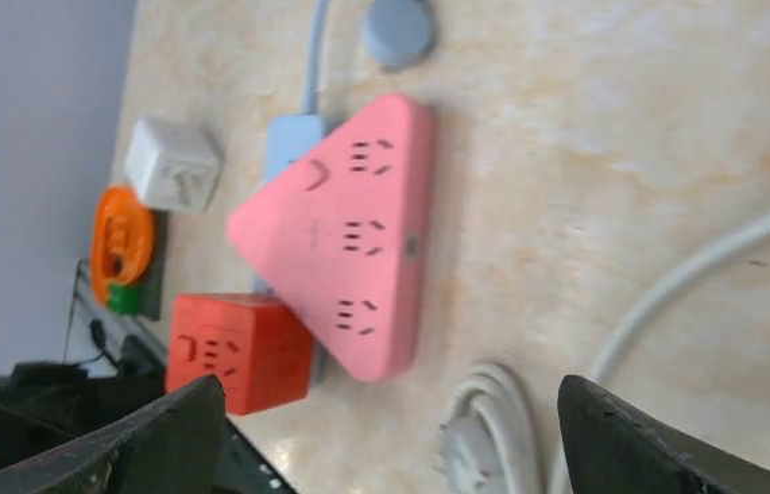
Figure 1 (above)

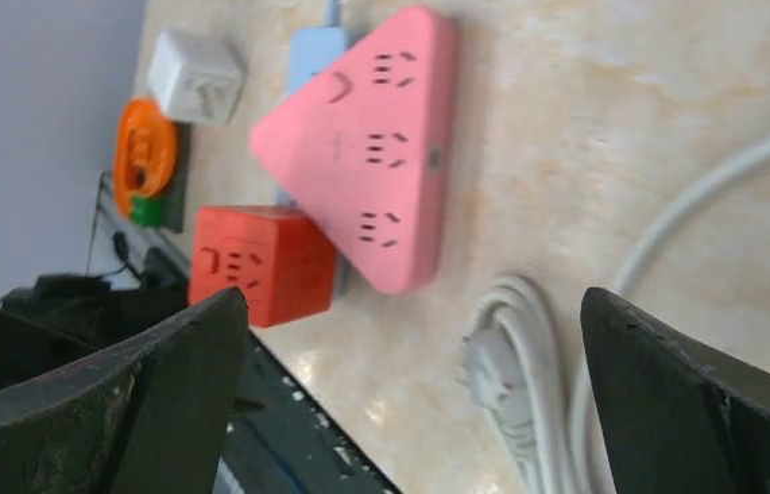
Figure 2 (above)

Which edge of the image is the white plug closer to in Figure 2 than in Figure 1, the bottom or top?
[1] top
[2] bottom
1
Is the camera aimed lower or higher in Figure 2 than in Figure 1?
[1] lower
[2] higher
1
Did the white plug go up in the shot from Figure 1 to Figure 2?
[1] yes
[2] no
1
